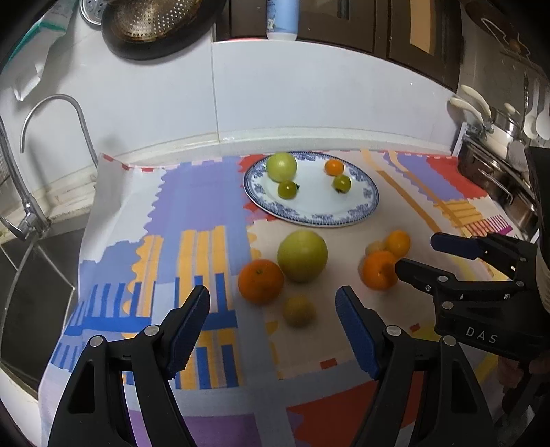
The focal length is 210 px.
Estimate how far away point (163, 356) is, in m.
0.061
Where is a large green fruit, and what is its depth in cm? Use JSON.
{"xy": [302, 255], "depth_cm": 18.7}
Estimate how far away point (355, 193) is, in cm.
31.9
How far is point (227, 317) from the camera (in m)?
0.182
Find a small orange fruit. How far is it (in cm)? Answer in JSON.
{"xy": [398, 242], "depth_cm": 21.6}
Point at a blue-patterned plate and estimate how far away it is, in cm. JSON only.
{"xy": [318, 205], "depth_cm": 29.7}
